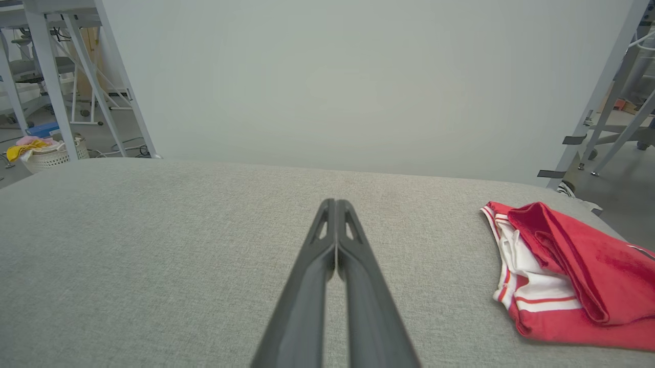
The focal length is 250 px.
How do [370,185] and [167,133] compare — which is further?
[167,133]

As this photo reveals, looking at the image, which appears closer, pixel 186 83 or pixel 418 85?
pixel 418 85

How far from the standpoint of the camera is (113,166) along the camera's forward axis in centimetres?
49.7

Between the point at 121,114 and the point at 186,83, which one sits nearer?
the point at 186,83

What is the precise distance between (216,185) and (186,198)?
0.051m

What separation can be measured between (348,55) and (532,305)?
55.1 centimetres

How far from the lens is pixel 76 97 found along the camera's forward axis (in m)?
2.172

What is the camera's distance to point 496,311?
22.4 centimetres

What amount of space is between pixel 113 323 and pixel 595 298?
0.425 m

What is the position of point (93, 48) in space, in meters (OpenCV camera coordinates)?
(-2.221, -1.294, 2.284)

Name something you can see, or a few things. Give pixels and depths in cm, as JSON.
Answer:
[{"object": "garment", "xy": [567, 271], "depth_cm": 22.9}]

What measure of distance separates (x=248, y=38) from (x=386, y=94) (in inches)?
13.91

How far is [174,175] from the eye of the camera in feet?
1.484

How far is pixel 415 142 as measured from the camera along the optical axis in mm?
647

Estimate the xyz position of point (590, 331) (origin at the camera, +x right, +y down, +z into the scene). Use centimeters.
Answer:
(22.2, 12.5, 19.6)

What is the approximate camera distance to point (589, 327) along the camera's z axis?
0.198 m

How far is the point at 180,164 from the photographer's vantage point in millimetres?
506

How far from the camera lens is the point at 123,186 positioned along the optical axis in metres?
0.415
